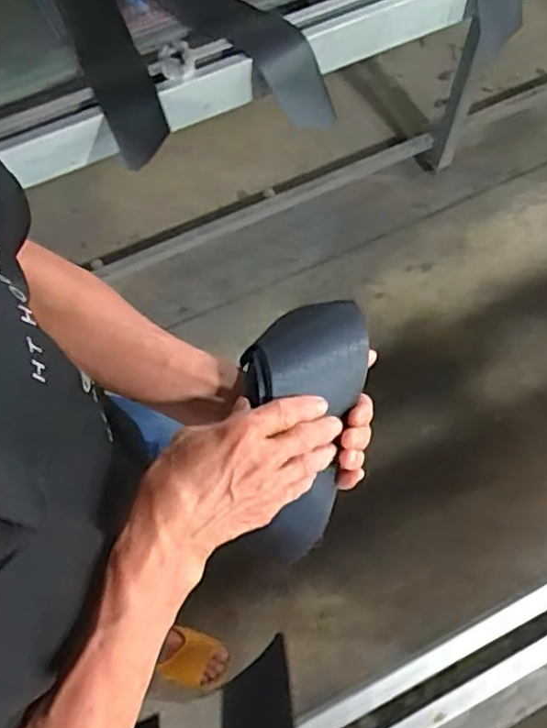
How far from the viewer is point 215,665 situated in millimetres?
1151

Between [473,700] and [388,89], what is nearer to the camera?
[473,700]

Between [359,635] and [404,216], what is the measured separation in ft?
3.061

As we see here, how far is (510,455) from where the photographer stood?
1.308 meters

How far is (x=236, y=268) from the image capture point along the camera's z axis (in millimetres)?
1488

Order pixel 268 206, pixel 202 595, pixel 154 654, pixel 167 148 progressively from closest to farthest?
1. pixel 154 654
2. pixel 202 595
3. pixel 268 206
4. pixel 167 148

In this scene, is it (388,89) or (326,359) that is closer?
(326,359)

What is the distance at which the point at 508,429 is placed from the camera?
1.330 meters

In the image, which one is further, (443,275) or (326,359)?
(443,275)

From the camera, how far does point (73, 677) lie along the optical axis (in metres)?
0.348

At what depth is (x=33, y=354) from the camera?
310 millimetres

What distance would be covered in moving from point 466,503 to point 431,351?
1.154 ft

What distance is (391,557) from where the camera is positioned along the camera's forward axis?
4.104ft

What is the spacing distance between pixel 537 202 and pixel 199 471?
140.5 cm

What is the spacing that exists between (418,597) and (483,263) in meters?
0.760

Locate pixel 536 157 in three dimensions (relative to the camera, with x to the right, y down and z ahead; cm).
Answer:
(64.6, -50.8, 152.1)

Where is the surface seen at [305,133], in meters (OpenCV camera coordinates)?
(0.088, -0.642, 1.735)

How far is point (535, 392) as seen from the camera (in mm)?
1336

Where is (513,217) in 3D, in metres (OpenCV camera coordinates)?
(0.573, -0.349, 1.480)

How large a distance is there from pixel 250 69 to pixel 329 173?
0.742 metres

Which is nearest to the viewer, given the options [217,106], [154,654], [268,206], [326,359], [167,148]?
[154,654]

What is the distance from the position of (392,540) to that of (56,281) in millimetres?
1000

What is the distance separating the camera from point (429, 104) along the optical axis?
67.21 inches
